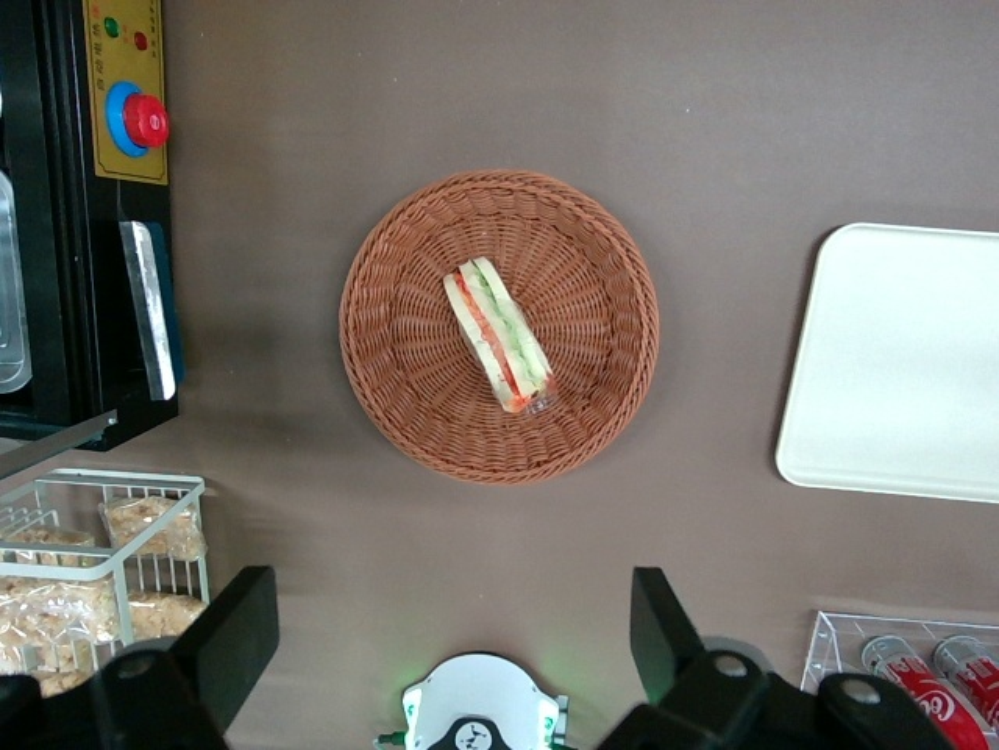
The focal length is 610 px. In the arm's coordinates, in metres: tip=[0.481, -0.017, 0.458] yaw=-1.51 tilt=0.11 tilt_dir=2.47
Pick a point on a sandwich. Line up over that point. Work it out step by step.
Sandwich: at (495, 333)
Spot straight below the gripper: (518, 340)
Error right in the image: about -0.020 m
Error up in the image: about 0.004 m
Image right, in the arm's axes = (cos(yaw), sin(yaw)) = (cos(-1.51), sin(-1.51)) = (0.061, -0.998)
Image up, in the arm's axes = (-sin(yaw), cos(yaw)) = (0.998, 0.061)
Move = error right * image right + error up * image up = -0.020 * (0.061, -0.998) + 0.004 * (0.998, 0.061) = (0.003, 0.020) m
New position = tip + move = (0.481, -0.017) + (0.003, 0.020) = (0.484, 0.003) m
Distance to move = sqrt(0.003^2 + 0.020^2) = 0.02022 m
Lined up already (within 0.02 m)? 0.02022 >= 0.02, so no
